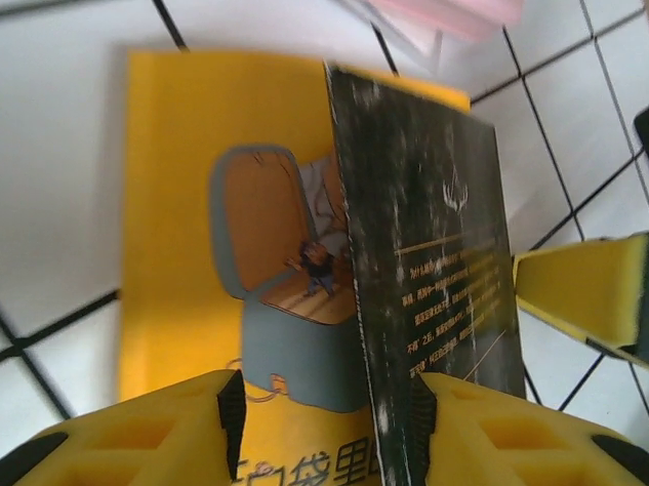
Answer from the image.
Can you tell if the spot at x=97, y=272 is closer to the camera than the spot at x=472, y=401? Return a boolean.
False
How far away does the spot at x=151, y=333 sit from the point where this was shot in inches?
~5.3 in
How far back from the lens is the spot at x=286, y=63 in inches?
~6.3 in
